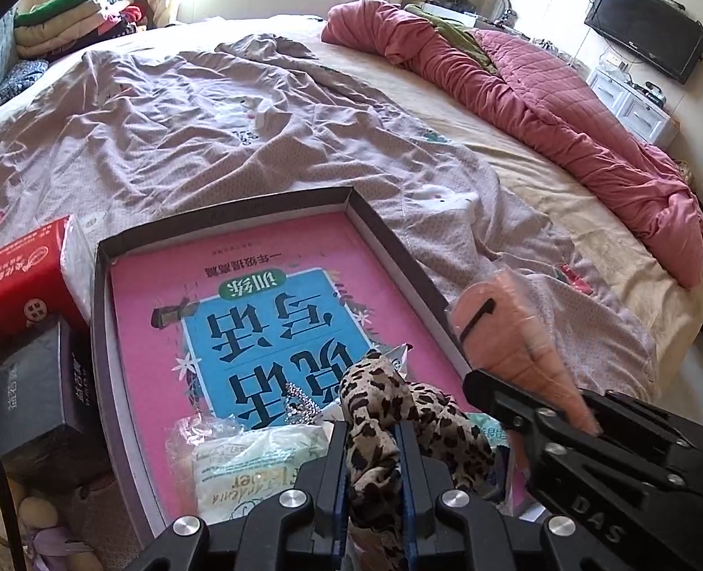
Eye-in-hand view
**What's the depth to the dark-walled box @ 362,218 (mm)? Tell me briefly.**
It's about 305 millimetres away.

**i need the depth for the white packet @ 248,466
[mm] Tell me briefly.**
Estimated at 107 millimetres.

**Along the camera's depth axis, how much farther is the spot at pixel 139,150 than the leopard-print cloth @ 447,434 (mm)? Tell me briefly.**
The gap is 244 millimetres.

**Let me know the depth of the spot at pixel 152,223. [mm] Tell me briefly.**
It's roughly 234 millimetres from the lens.

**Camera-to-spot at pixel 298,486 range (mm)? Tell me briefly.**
Maybe 80 millimetres.

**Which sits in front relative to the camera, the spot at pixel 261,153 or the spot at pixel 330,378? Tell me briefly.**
The spot at pixel 330,378 is the nearer one.

